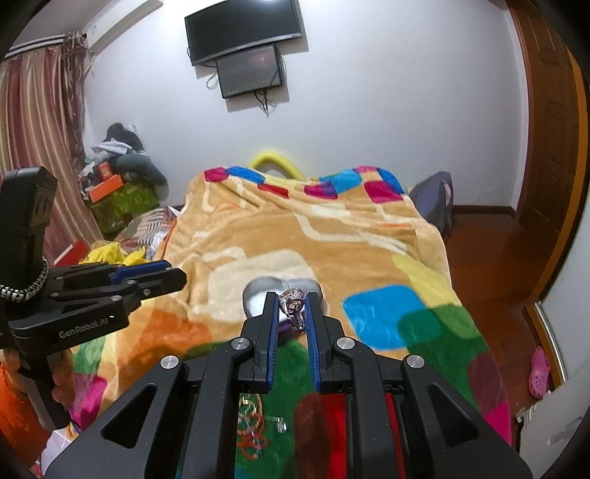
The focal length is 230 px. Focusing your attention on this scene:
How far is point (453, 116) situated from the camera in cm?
102.9

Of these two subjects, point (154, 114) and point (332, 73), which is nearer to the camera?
point (332, 73)

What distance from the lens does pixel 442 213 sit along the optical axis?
112.2 centimetres

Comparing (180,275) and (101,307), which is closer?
(101,307)

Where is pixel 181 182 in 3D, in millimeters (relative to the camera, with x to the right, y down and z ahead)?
(-853, -493, 1643)

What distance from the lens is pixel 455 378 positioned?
157 mm

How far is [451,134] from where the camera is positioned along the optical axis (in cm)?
110.5

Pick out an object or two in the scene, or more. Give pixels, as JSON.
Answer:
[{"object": "silver ring", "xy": [294, 306]}]

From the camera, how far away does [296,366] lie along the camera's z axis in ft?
0.697

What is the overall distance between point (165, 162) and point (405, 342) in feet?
6.251

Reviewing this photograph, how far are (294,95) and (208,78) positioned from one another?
0.604 metres

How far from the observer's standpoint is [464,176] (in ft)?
4.087

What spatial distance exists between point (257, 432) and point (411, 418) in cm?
16.7

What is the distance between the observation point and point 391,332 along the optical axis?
0.228 m

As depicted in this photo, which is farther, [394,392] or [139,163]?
[139,163]

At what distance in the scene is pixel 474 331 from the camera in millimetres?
202

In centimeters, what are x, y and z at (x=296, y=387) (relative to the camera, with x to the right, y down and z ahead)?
(0.8, 14.0, 19.1)

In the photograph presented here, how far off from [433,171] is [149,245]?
1.701m
